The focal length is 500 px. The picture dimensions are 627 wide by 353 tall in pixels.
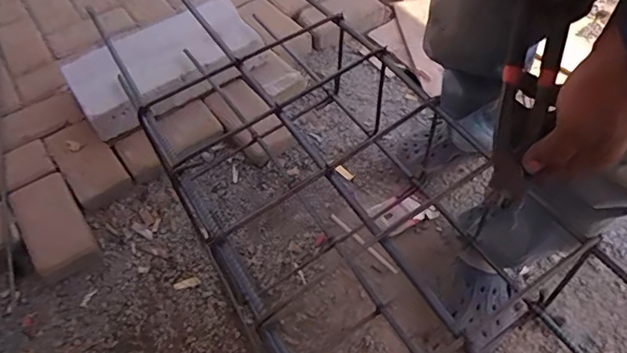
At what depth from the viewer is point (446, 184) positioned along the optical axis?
1.001 m

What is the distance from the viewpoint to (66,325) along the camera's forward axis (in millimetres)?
860

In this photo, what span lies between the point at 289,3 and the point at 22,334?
0.935 m

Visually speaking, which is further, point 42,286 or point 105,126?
point 105,126

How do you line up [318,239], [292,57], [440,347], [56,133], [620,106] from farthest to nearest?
[292,57]
[56,133]
[318,239]
[440,347]
[620,106]

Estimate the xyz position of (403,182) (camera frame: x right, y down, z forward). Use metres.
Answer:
(0.182, 0.011, 1.003)

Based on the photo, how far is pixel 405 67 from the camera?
1186 millimetres

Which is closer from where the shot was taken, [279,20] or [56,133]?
[56,133]

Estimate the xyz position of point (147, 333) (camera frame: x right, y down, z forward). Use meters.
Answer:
(-0.281, 0.267, 0.845)

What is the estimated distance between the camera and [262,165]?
1020 mm

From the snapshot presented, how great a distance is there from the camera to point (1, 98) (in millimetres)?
1103

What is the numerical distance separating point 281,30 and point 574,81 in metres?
0.948

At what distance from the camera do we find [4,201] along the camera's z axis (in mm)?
950

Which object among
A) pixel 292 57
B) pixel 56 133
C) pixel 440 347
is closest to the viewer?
pixel 440 347

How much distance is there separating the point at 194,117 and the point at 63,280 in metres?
0.405

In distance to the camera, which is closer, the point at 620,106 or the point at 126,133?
the point at 620,106

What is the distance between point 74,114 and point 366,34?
0.713m

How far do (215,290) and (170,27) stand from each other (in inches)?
23.25

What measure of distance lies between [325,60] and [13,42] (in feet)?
2.527

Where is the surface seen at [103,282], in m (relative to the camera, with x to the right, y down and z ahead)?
(-0.379, 0.191, 0.898)

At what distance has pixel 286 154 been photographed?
3.389 feet

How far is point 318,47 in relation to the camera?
1.222 m

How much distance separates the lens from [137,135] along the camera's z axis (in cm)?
103.1
